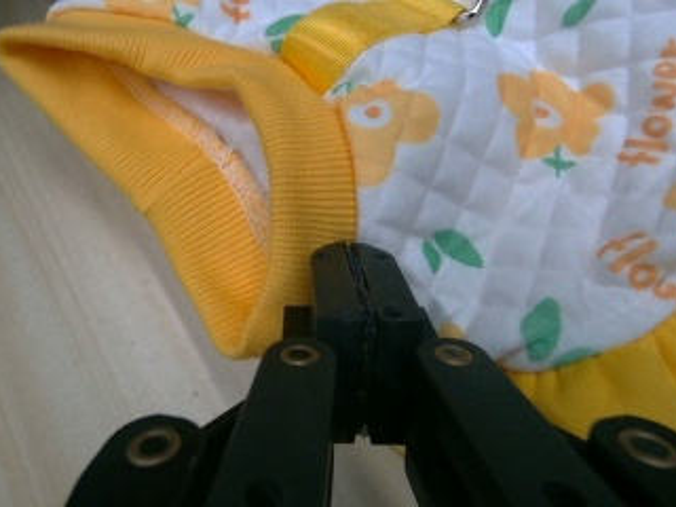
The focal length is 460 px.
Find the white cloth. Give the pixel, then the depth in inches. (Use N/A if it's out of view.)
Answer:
x=518, y=159, 4.1 inches
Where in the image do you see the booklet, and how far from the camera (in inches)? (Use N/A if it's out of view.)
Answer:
N/A
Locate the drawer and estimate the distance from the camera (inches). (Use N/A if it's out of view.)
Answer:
N/A
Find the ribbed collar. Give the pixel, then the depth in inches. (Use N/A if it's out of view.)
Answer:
x=210, y=172, 3.9 inches
